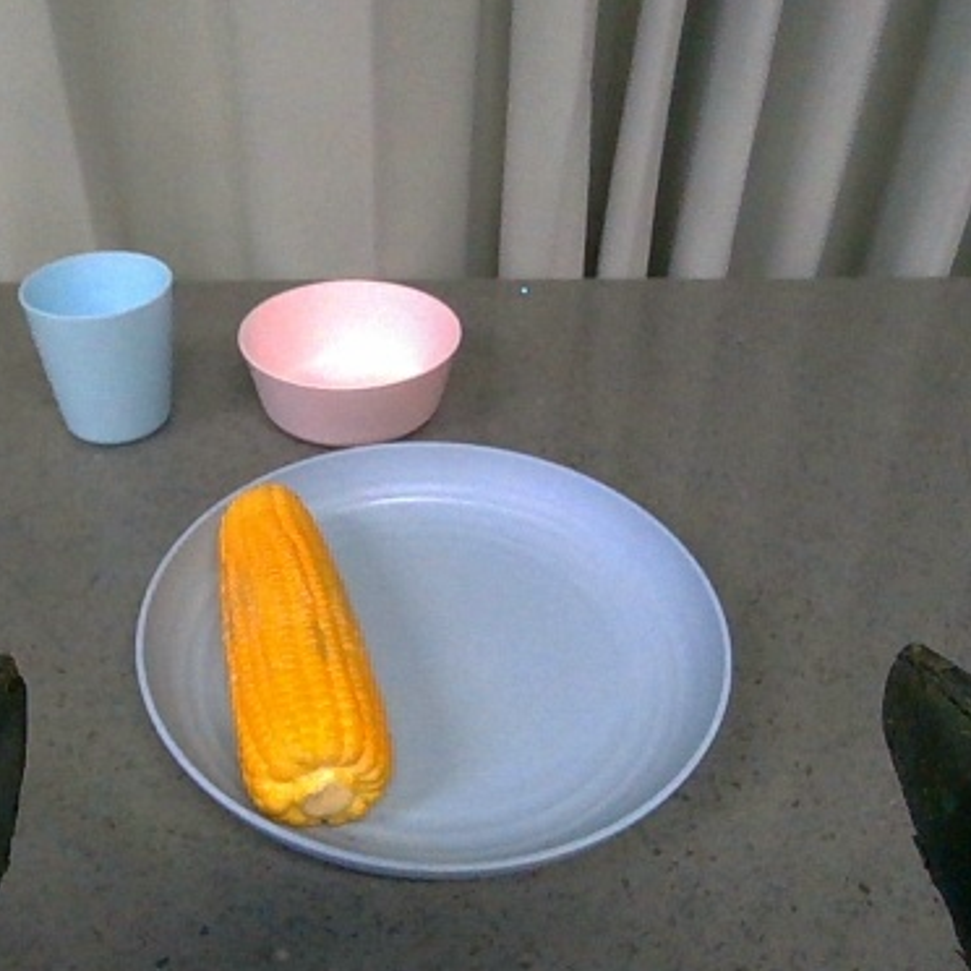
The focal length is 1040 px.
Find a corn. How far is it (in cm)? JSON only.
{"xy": [317, 753], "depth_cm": 32.9}
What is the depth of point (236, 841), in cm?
34.7
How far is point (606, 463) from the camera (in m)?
0.533
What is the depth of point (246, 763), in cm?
33.9
